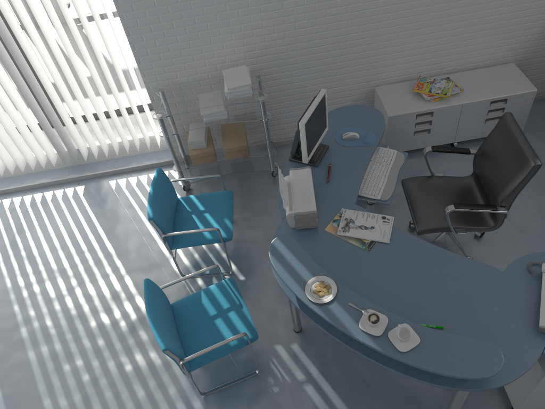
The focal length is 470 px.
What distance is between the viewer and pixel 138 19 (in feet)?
11.4

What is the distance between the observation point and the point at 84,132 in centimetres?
424

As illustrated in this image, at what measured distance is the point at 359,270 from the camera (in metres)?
2.58

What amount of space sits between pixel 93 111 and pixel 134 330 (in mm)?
2350

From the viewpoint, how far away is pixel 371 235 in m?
2.71

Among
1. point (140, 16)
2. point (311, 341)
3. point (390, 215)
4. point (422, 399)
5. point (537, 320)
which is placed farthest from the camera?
point (390, 215)

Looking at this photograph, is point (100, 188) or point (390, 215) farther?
point (100, 188)

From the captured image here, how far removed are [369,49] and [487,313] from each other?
242cm

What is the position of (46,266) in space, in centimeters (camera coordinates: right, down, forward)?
(-184, 50, 384)

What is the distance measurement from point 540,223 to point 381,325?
2074 mm

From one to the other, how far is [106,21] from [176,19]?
910 mm

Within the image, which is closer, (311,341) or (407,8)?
(311,341)

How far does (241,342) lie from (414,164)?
7.44ft

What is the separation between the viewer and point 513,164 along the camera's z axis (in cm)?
286

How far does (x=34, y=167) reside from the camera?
14.6 feet

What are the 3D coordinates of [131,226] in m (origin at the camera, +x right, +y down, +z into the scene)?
(-1.20, 0.19, 4.02)

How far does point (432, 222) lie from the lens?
10.2ft

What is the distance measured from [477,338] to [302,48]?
8.42 ft

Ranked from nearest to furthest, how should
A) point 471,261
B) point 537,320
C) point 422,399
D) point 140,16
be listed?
1. point 537,320
2. point 471,261
3. point 422,399
4. point 140,16

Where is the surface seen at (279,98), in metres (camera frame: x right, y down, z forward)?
(0.06, -0.93, 4.14)

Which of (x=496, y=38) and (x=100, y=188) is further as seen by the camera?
(x=100, y=188)

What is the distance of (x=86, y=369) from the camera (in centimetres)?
320

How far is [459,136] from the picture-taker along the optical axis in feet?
13.5
